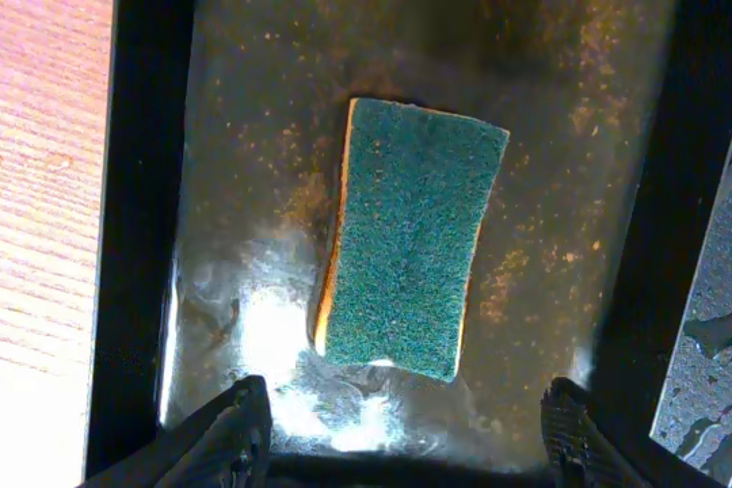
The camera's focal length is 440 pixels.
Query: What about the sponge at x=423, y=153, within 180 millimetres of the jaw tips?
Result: Yes
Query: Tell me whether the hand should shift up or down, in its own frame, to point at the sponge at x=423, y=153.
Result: Up
